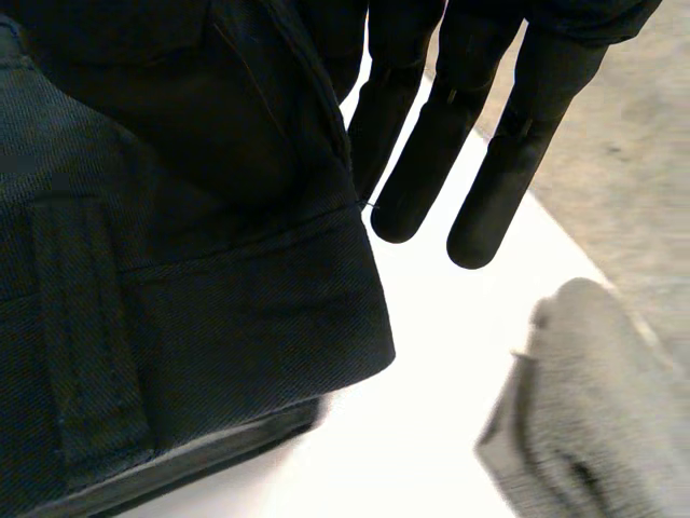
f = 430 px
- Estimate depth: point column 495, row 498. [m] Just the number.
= 0.222
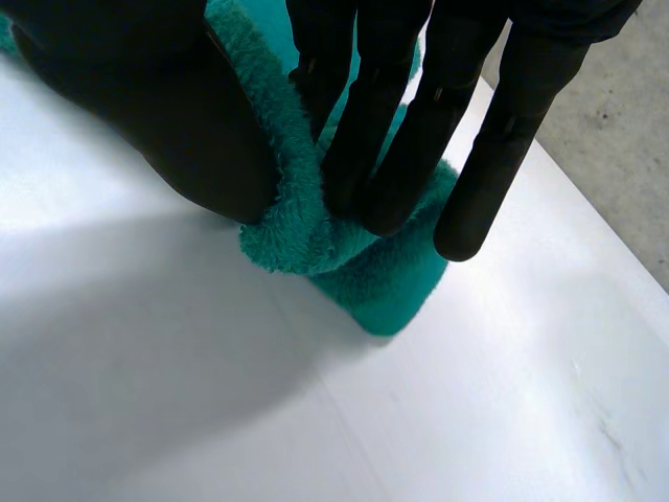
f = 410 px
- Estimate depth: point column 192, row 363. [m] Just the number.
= 0.121
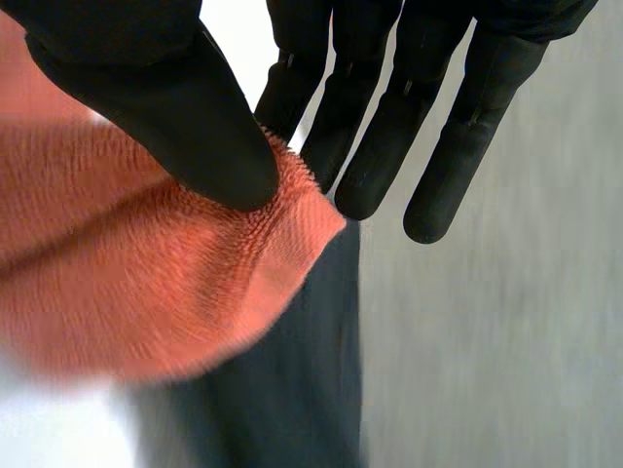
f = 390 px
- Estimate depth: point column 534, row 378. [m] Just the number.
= 0.571
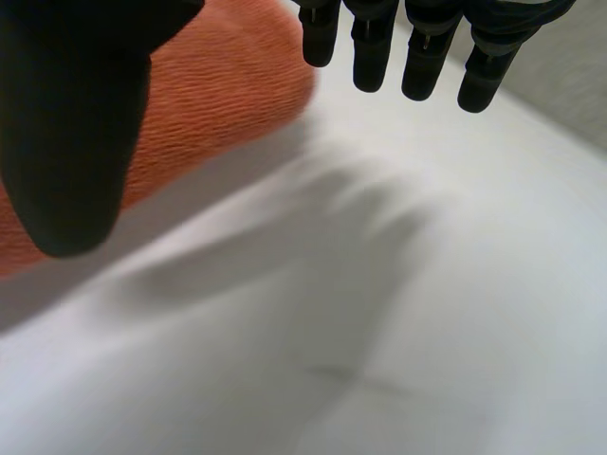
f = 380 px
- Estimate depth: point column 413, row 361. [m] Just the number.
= 0.155
